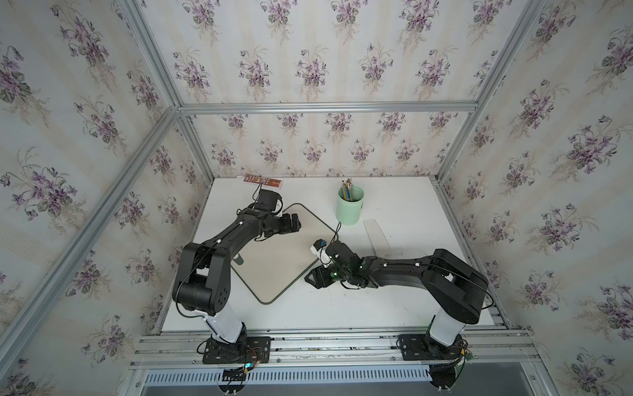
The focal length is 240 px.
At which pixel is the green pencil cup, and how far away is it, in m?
(348, 212), 1.016 m
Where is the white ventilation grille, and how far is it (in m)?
(149, 377), 0.703 m
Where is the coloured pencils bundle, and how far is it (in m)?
(346, 186), 0.954 m
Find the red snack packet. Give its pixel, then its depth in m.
(249, 179), 1.205 m
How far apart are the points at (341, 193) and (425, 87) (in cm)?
52.5
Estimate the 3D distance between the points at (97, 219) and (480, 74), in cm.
129.8
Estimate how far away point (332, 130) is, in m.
1.091
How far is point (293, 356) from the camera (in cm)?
73.7
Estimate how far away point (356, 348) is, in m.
0.762
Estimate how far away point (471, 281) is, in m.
0.458
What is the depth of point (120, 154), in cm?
70.5
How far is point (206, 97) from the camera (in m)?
0.958
